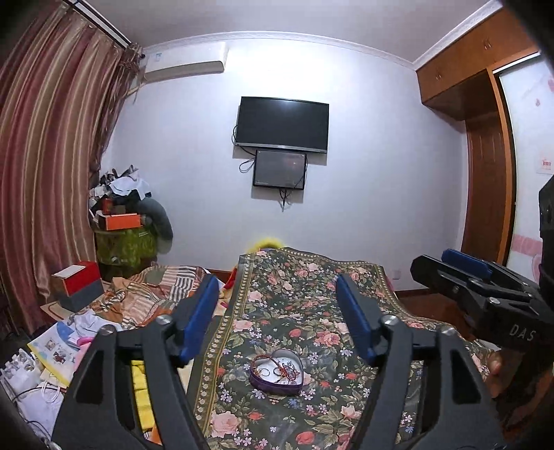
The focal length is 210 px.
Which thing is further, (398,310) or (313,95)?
(313,95)

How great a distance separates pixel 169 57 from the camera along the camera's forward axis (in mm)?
1350

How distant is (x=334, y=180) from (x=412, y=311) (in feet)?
4.781

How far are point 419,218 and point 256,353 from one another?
1.986 m

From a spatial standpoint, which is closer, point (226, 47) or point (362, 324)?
point (362, 324)

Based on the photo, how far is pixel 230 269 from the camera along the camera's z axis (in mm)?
1770

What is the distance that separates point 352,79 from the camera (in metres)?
1.555

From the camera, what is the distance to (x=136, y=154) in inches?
62.75

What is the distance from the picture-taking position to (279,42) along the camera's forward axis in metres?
1.485

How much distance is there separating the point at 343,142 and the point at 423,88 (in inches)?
47.58

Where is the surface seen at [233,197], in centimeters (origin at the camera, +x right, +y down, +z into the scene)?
(-35.8, -20.4, 168.3)

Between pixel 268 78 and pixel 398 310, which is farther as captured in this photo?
pixel 268 78

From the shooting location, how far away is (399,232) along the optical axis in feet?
5.758

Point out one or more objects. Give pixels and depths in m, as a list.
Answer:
- dark floral bedspread (305,298): 0.769 m
- purple heart-shaped tin (276,372): 0.316 m
- wooden floor (429,305): 1.684 m

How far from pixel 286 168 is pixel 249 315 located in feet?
3.942

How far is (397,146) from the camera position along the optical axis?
164.4cm

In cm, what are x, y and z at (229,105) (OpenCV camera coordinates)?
(-40.9, -100.1, 157.5)

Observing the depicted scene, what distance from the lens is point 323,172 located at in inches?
65.69
